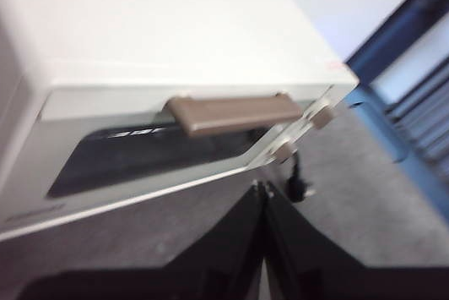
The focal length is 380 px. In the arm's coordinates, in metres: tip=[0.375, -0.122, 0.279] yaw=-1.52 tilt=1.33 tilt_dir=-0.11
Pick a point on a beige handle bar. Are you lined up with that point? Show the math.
Beige handle bar: at (234, 113)
Going straight down, the gripper lands at: (180, 296)
Error right in the picture: about 0.018 m
Error up in the picture: about 0.145 m
Picture right, in the arm's axes = (cos(yaw), sin(yaw)) = (cos(-1.52), sin(-1.52)) = (0.051, -0.999)
Picture up, in the arm's axes = (-sin(yaw), cos(yaw)) = (0.999, 0.051)
Move = error right * picture right + error up * picture up = 0.018 * (0.051, -0.999) + 0.145 * (0.999, 0.051) = (0.146, -0.011) m
New position = tip + move = (0.375, -0.122) + (0.146, -0.011) = (0.521, -0.133) m
Distance to move = sqrt(0.146^2 + (-0.011)^2) = 0.146 m
Lined up (within 0.02 m)? 0.146 >= 0.02, so no
